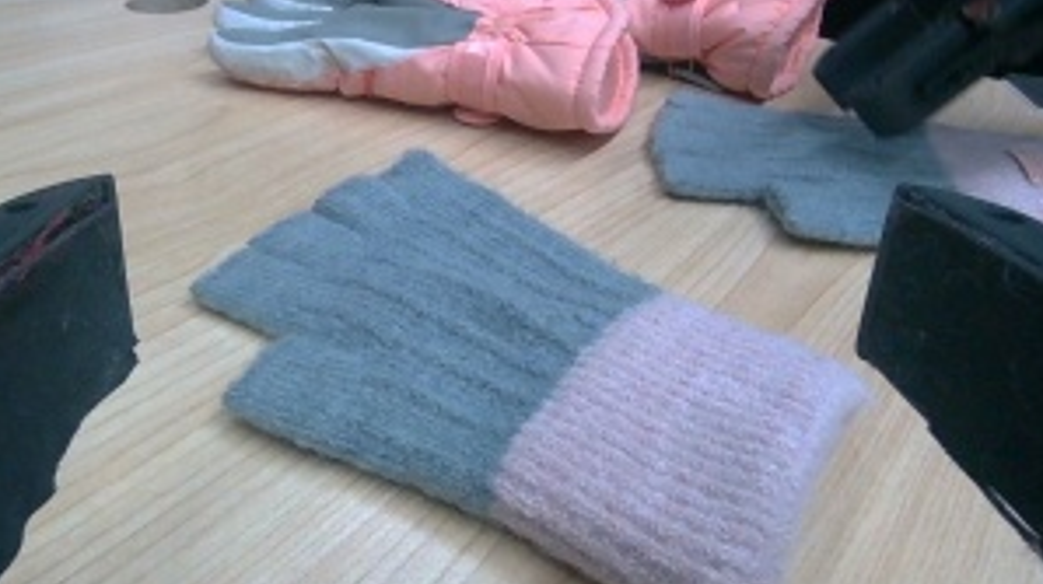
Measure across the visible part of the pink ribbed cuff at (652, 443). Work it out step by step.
True size ≈ 5.1 cm
Endpoints: (549, 399), (803, 508)
Size in the image = √((803 - 549)² + (508 - 399)²) = 276 px
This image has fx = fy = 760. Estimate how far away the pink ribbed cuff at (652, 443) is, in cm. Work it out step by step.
Depth = focal length × true size / size in the image = 760 × 5.1 / 276 = 14.0 cm
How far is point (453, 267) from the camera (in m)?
0.212
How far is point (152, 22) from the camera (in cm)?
43.6
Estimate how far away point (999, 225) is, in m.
0.074
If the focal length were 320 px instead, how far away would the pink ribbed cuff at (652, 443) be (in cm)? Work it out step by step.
Depth = focal length × true size / size in the image = 320 × 5.1 / 276 = 5.9 cm
